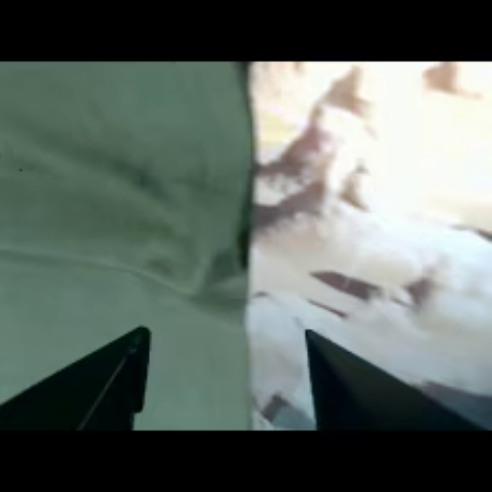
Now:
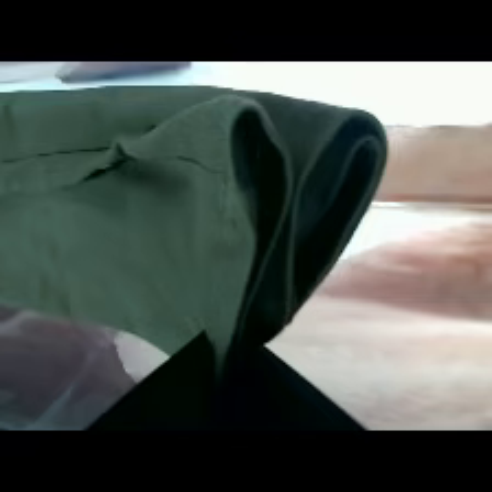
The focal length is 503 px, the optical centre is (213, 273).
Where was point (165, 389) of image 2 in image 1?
on the gripper
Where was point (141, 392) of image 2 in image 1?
on the gripper
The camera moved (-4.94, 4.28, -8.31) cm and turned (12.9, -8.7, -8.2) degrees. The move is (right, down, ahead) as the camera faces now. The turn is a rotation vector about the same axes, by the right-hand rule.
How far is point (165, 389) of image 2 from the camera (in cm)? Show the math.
Same point in image 1: it moves with the camera, so can't triangulate
Depth: about 11.5 cm
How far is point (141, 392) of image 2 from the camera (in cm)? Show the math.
Same point in image 1: it moves with the camera, so can't triangulate
Depth: about 11.7 cm
